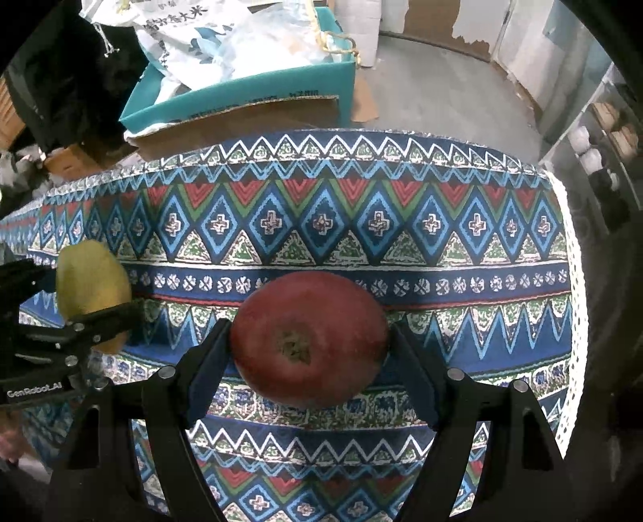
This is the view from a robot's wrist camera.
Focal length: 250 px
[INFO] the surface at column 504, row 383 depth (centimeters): 11.7
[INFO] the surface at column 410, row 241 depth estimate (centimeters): 15.3
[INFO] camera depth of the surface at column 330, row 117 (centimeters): 32.5
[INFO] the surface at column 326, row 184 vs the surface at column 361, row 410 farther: surface at column 326, row 184
